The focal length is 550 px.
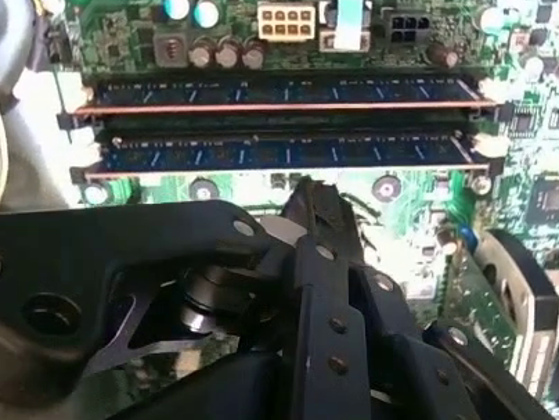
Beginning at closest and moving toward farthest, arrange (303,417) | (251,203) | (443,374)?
(303,417)
(443,374)
(251,203)

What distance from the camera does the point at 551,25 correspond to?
7.64 inches

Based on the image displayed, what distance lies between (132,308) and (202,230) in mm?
19

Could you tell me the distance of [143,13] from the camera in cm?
19.4

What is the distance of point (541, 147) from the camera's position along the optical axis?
0.216 m

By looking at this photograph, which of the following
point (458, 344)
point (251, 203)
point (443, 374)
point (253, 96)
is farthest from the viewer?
point (251, 203)

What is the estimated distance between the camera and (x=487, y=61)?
0.200 meters

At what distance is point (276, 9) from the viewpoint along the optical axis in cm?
18.2

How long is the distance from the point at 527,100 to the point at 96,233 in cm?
17.9

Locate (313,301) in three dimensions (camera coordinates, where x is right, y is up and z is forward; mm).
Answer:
(6, -16, 96)

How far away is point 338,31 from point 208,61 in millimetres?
45

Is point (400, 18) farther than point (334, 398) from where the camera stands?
Yes

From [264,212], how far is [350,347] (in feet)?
0.478

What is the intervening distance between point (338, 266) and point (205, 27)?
108mm

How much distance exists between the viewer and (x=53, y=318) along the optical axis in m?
0.071

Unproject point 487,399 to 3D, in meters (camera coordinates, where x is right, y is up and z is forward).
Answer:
(0.040, -0.036, 0.101)

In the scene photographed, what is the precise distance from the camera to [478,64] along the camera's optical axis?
20.0 cm

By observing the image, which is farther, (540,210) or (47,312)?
(540,210)

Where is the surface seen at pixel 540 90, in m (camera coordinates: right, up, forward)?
(0.099, 0.045, 0.205)

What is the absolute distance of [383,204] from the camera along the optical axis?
0.750 ft

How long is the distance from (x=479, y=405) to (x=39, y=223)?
0.277 feet

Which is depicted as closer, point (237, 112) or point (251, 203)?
point (237, 112)

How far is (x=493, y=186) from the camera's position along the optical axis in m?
0.225
